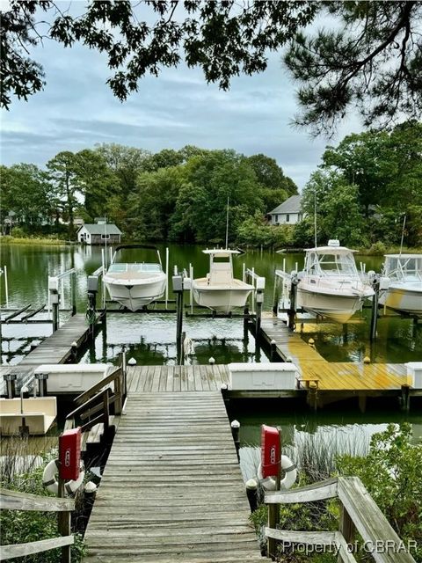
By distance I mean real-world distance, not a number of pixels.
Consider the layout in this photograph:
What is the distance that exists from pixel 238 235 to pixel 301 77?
43025 millimetres

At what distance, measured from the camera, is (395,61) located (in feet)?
14.6

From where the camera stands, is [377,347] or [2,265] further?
[2,265]

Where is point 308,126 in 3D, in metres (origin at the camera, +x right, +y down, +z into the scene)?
(1.09, -1.73, 4.83)

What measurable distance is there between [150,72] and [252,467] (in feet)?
16.8

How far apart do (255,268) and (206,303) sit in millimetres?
17873

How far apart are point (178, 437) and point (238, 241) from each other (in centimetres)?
4286

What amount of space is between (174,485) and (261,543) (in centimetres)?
119

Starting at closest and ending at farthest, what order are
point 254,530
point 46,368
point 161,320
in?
point 254,530
point 46,368
point 161,320

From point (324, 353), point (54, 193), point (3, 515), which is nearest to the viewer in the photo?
point (3, 515)

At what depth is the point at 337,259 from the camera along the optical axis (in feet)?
47.5

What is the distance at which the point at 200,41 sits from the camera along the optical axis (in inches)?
157

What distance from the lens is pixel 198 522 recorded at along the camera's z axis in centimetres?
398

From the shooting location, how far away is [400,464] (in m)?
2.95

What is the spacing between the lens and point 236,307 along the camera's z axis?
44.9 ft

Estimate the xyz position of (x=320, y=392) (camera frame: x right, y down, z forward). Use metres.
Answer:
(2.03, 2.07, 8.03)

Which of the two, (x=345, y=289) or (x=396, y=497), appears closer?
(x=396, y=497)

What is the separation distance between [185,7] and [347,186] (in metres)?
33.0

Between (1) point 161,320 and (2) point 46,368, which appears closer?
(2) point 46,368

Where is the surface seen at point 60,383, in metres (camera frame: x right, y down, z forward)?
(-2.74, 1.86, 7.84)

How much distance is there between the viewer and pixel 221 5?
386 cm

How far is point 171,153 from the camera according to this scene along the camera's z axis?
208 feet

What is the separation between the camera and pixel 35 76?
3422 mm
